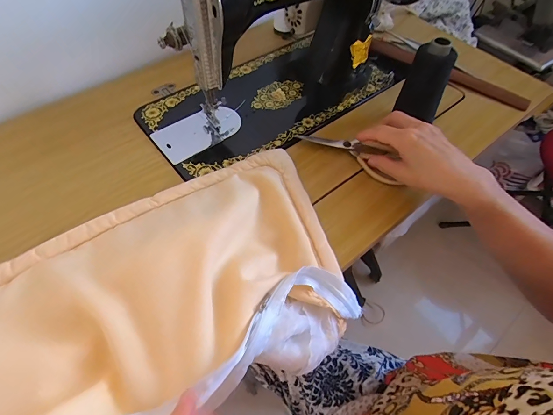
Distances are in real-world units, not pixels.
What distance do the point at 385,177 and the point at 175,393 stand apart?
1.030 feet

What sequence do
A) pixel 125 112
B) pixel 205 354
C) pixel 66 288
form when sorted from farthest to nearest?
pixel 125 112
pixel 66 288
pixel 205 354

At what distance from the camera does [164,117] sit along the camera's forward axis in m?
0.452

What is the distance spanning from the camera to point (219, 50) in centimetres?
34.8

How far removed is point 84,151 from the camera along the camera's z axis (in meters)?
0.401

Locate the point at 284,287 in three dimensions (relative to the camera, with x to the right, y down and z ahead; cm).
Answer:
(0.6, 6.5, 27.1)

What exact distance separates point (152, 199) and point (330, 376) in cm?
37.0

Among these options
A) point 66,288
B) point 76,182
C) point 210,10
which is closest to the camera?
point 66,288

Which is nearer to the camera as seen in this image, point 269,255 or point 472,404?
point 472,404

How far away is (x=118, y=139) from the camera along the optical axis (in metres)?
0.423

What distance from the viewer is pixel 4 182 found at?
14.49 inches

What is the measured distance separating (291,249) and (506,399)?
20.0 cm

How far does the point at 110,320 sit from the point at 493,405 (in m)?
0.282

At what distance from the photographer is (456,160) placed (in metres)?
0.340

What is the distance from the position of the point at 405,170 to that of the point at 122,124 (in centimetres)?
36.3

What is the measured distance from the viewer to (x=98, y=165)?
1.296 feet

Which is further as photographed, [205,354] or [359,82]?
[359,82]

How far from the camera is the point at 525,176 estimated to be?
1320mm

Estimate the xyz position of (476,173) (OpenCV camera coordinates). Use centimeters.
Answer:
(20.5, -3.5, 33.8)

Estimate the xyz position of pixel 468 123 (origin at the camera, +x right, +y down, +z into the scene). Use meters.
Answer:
(0.281, -0.123, 0.482)

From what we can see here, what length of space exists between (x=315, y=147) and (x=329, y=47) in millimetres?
195

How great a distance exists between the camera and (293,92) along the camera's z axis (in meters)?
0.499

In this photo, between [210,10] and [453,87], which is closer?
[210,10]
